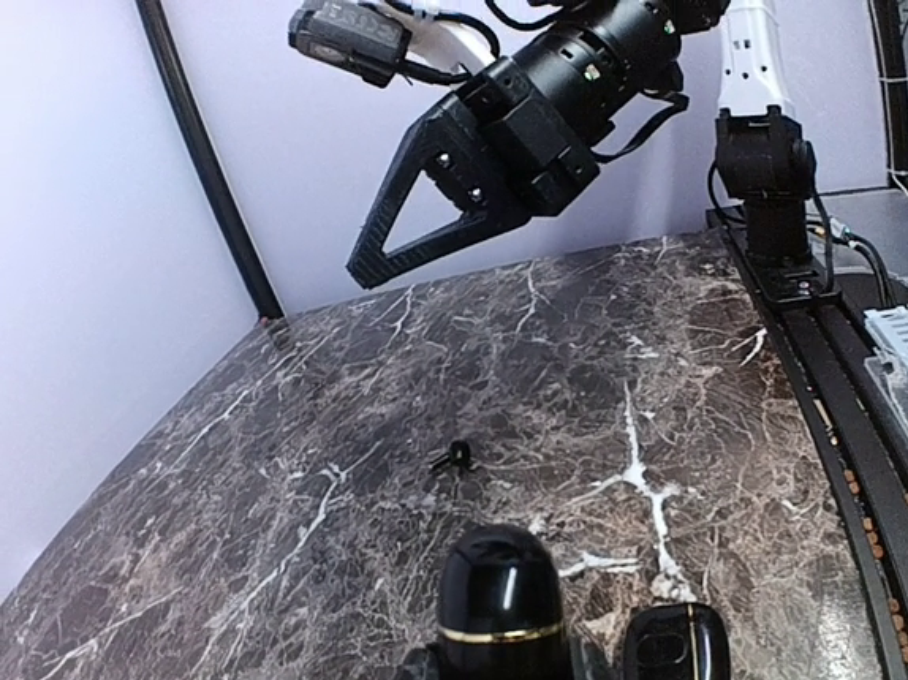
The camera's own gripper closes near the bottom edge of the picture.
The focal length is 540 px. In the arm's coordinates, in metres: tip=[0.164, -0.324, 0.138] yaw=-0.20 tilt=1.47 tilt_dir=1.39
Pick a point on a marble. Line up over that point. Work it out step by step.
Marble: at (230, 604)
Going straight down, the gripper lands at: (506, 669)
Gap right in the image ≈ -0.221 m
Gap up in the image ≈ 0.142 m
Image right, in the arm's axes = (cos(yaw), sin(yaw)) = (cos(-0.20), sin(-0.20)) = (0.980, -0.199)
Image up, in the arm's axes = (-sin(yaw), cos(yaw)) = (0.199, 0.980)
Move = gap right · image right + gap up · image up = -0.221 · (0.980, -0.199) + 0.142 · (0.199, 0.980) = (-0.188, 0.183) m
Goal = tip + move = (0.164, -0.324) + (-0.188, 0.183) = (-0.024, -0.141) m
Distance to move = √((-0.188)² + 0.183²) = 0.262 m
Lined up before moving (within 0.02 m)? 0.262 ≥ 0.02, so no
